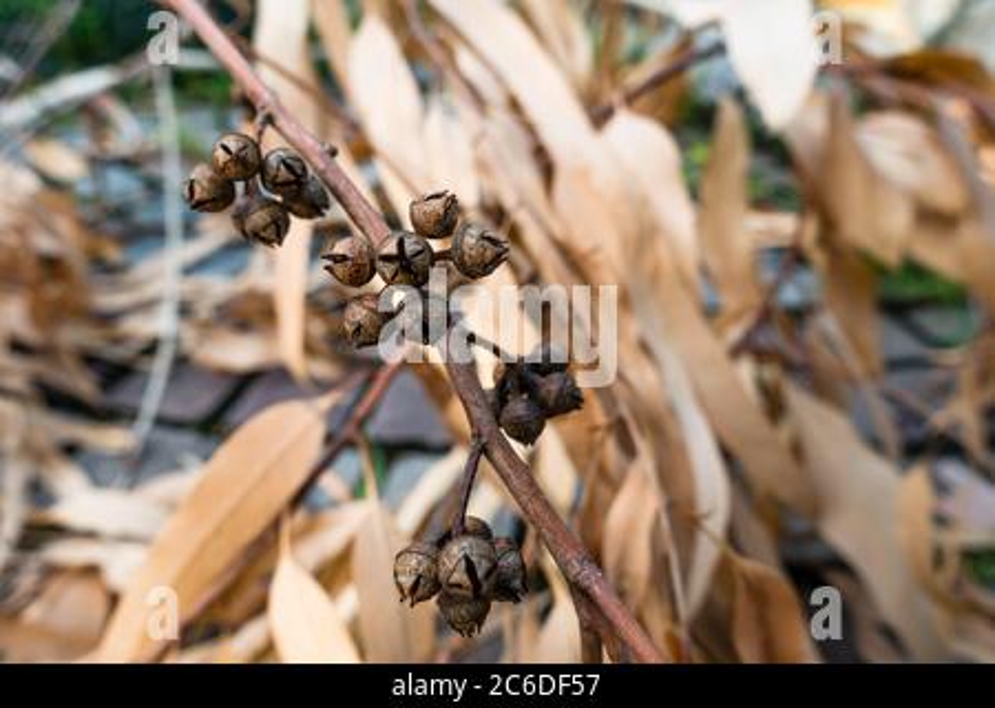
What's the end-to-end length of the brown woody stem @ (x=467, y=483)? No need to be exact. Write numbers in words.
One centimetre.
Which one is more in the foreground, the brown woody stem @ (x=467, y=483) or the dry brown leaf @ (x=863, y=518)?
The brown woody stem.
